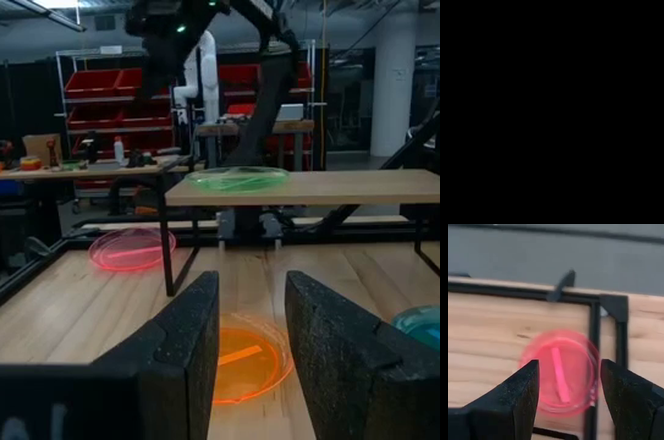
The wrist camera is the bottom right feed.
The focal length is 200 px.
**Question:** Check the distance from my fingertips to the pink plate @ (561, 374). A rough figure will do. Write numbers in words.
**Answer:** twenty-seven centimetres

